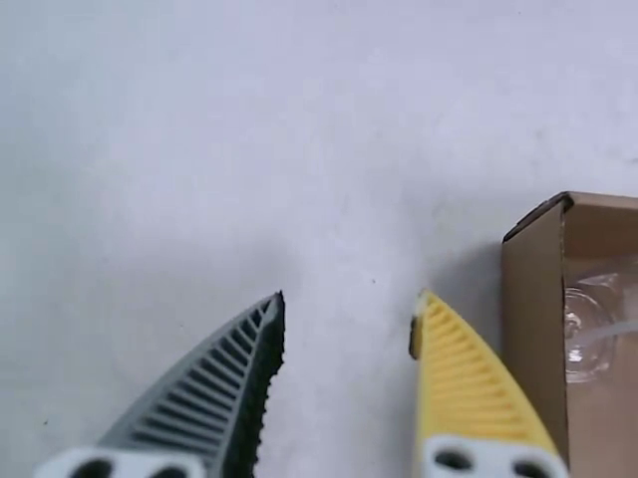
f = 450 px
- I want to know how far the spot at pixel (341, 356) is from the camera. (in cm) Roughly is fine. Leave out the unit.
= 19
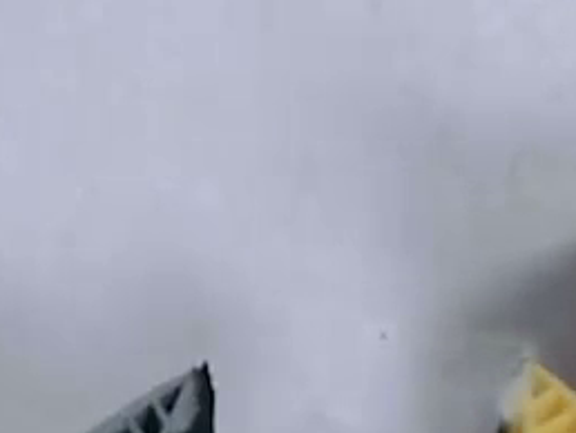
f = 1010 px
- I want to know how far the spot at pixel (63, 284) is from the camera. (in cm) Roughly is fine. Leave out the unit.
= 20
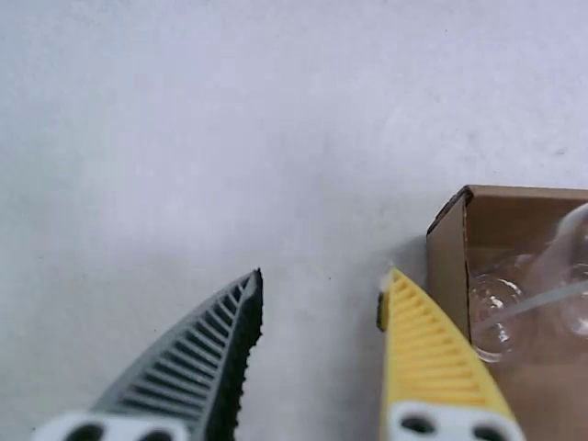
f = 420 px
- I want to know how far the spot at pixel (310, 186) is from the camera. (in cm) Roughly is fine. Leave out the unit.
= 21
